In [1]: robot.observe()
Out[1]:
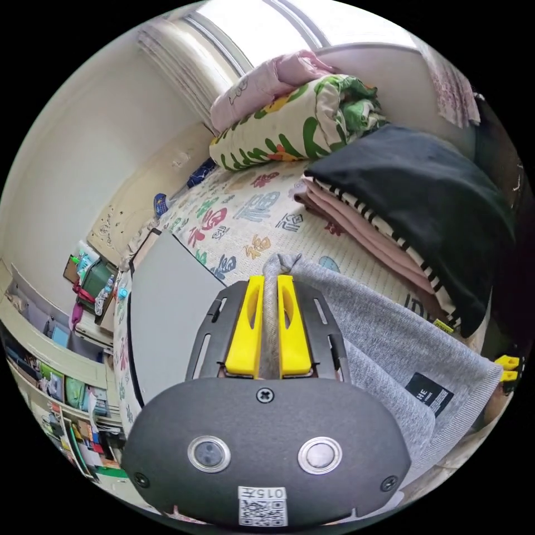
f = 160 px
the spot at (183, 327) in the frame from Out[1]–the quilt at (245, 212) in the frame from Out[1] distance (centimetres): 63.9
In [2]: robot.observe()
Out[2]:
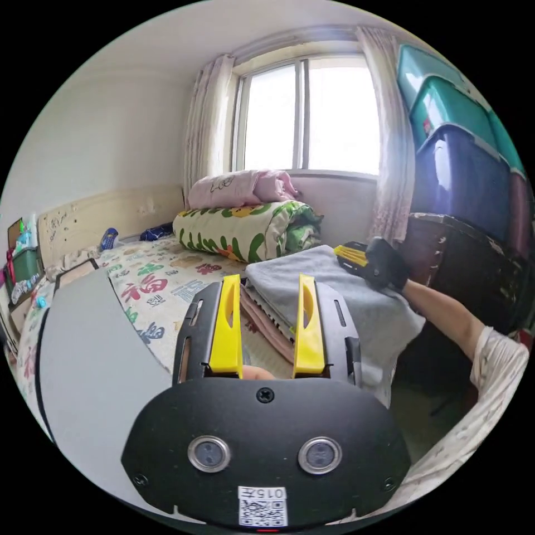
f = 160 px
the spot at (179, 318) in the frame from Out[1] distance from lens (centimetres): 58.7
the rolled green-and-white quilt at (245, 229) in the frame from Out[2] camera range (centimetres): 110.3
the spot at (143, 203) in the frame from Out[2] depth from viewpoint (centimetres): 228.3
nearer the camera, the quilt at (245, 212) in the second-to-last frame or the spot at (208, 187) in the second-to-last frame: quilt at (245, 212) in the second-to-last frame
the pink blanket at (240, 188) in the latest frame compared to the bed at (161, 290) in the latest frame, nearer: bed
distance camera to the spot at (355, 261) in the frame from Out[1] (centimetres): 39.8
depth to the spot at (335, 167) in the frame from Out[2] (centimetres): 162.1
